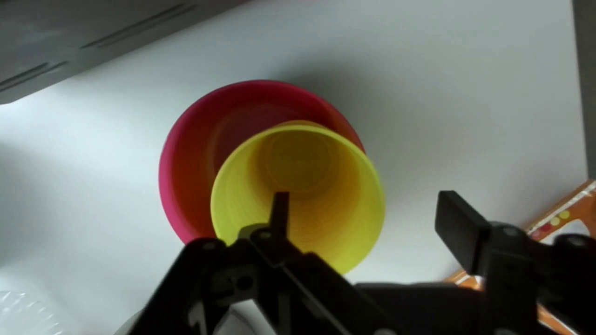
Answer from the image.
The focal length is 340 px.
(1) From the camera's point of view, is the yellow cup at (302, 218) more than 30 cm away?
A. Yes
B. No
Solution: B
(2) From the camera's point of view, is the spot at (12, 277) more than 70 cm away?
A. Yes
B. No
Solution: B
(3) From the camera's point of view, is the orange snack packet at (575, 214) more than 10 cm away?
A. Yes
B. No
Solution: A
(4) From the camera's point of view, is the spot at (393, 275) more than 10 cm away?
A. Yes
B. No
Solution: A
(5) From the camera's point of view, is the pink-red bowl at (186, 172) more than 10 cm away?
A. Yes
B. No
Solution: A
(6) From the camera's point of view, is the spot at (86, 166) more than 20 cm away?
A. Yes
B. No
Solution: A
